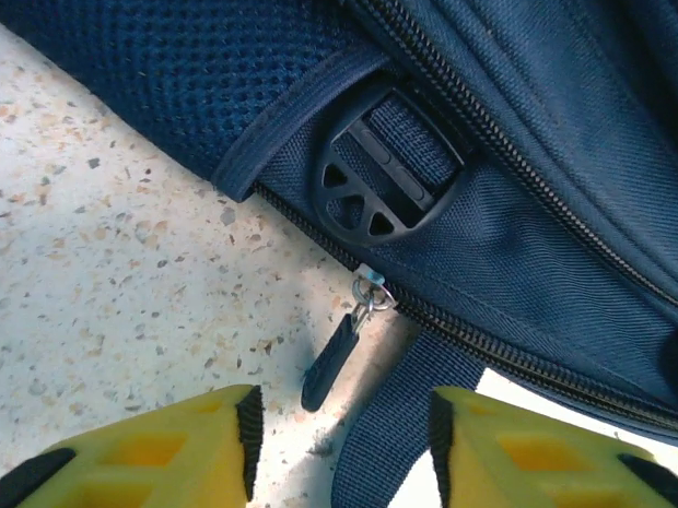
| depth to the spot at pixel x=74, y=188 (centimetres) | 12 |
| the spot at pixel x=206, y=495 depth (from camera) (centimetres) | 6 |
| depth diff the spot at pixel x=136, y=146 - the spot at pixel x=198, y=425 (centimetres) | 5 |
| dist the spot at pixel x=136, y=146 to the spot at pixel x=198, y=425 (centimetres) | 8 |
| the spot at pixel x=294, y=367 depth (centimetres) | 12 |
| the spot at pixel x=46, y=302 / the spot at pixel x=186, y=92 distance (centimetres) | 7 |
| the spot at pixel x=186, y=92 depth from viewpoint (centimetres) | 10 |
